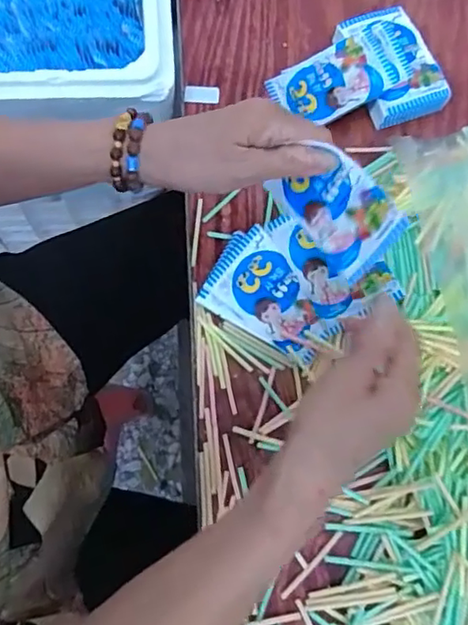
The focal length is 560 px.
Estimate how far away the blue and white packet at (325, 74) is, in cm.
51.7
